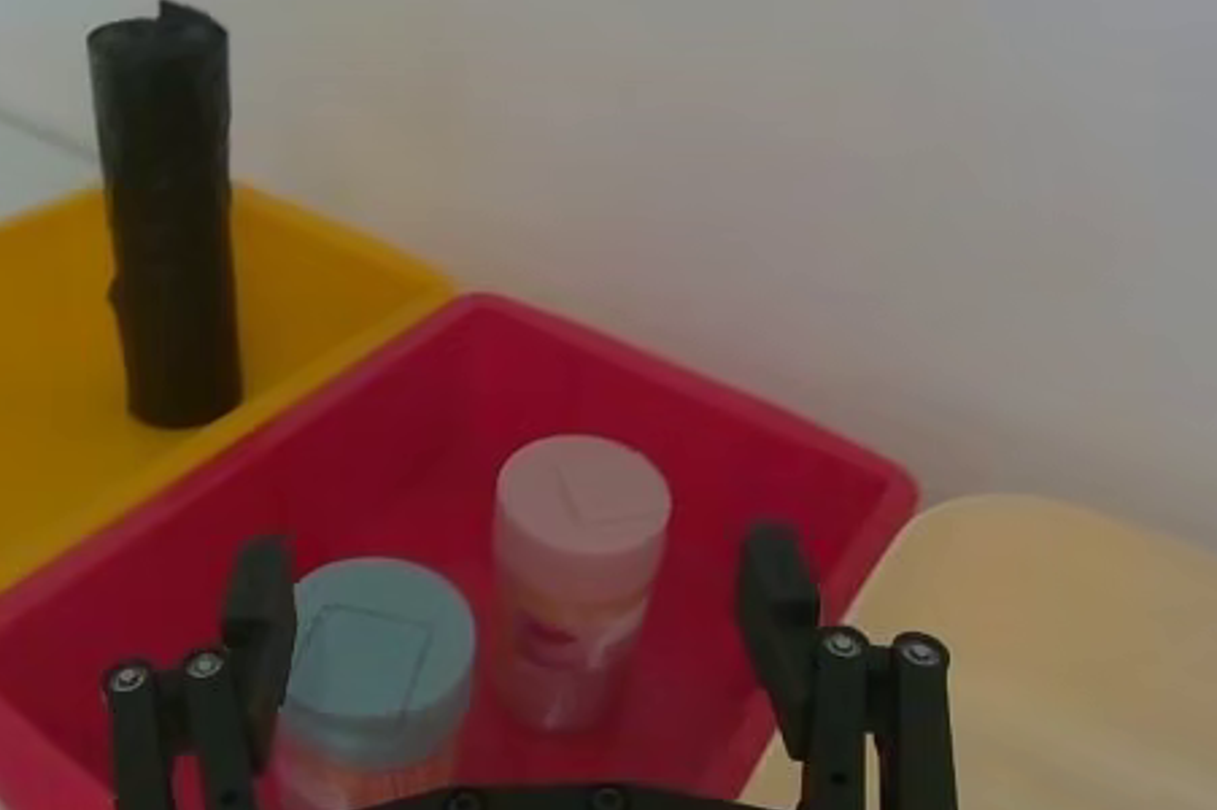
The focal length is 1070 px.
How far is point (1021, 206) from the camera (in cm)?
34.6
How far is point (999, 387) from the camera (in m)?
0.372
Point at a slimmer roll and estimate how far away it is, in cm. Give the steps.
Pixel: (160, 68)
Edges: (109, 220), (227, 209)
Apparent size = sqrt((227 - 109)^2 + (220 - 209)^2) = 119 px
Physical size: about 4.1 cm
Depth = focal length * physical size / apparent size = 1070 * 4.1 / 119 = 36.9 cm
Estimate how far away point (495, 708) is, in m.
0.335
